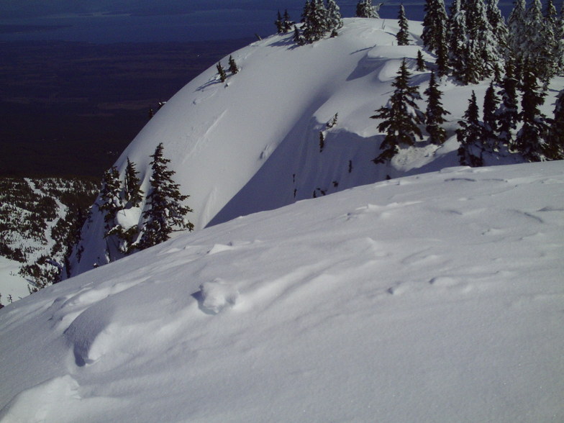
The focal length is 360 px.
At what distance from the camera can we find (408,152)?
20.7 m

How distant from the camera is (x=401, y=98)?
21.0 meters

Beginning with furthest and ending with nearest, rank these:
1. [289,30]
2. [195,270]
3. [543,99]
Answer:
1. [289,30]
2. [543,99]
3. [195,270]

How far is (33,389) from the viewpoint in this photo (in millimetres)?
2764

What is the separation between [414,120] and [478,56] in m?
12.9

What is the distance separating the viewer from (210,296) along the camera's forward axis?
3.78 metres

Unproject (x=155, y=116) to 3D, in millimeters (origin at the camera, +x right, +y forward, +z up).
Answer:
(-17326, 48844, 13081)

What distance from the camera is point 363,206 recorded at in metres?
6.79

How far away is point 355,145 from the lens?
23438mm

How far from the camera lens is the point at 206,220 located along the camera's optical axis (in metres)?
32.6

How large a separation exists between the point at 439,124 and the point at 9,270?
6796cm

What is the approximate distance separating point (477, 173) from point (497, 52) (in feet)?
108

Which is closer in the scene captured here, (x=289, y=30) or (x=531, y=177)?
(x=531, y=177)

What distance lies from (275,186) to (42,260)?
68644 millimetres

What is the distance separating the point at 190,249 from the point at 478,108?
54.4 ft

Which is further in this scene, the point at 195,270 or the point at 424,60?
the point at 424,60

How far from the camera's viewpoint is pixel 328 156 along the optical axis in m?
25.1

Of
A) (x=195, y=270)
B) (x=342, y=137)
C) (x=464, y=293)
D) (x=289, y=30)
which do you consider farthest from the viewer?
(x=289, y=30)

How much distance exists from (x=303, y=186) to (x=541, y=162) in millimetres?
18639

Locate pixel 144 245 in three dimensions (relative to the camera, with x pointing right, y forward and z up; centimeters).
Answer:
(-934, 2412, -232)

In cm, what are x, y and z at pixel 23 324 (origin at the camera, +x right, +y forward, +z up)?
(-352, 484, -153)

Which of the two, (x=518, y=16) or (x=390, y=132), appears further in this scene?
(x=518, y=16)

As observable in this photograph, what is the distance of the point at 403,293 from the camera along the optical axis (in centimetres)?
348
